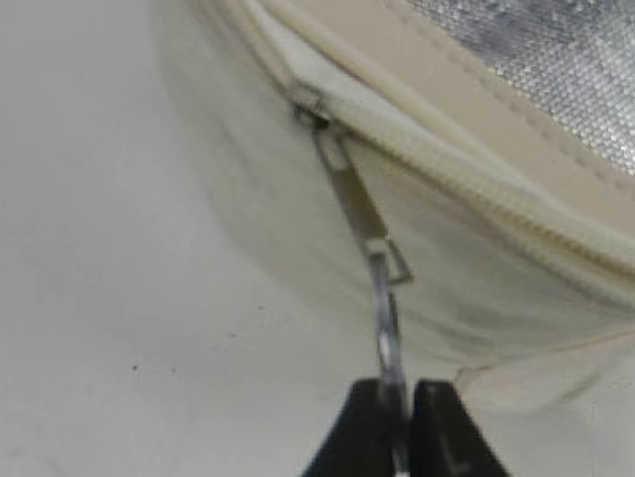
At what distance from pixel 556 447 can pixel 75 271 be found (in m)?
0.143

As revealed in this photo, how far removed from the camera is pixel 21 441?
0.209 metres

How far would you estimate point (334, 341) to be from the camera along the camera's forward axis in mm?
220

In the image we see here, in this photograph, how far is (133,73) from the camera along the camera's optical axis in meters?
0.267

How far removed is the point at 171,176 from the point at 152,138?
0.63 inches

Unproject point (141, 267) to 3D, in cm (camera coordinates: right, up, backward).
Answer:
(-5.1, -0.8, -23.2)

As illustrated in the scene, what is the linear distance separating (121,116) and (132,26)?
39 mm

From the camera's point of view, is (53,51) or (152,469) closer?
(152,469)

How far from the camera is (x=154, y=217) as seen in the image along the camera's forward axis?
240 millimetres

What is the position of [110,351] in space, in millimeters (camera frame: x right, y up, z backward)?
(-56, -31, -220)

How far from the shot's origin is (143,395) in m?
0.214

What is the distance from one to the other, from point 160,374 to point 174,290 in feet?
0.082

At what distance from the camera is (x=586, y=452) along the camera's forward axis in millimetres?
203

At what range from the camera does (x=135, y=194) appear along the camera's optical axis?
24.4 centimetres

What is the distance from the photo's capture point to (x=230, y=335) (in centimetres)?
22.2

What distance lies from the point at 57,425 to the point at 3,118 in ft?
0.341

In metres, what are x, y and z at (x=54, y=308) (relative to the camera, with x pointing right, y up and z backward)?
(-0.073, -0.019, -0.227)

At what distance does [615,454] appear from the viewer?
202 mm

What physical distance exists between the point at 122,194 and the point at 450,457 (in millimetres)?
174

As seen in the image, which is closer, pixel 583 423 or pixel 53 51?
pixel 583 423
